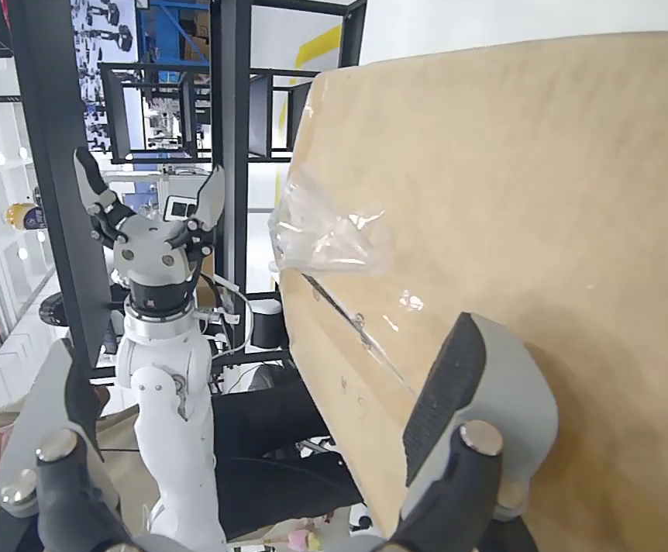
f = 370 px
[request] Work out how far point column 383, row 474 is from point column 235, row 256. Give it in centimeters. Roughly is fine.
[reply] ~59 centimeters
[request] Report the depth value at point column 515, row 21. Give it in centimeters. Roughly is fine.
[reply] ~31 centimeters
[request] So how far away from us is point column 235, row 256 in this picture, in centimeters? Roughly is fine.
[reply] ~73 centimeters
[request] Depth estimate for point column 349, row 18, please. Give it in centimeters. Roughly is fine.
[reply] ~98 centimeters
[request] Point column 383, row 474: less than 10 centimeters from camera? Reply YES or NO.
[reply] NO
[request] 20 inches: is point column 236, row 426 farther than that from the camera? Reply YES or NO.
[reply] YES
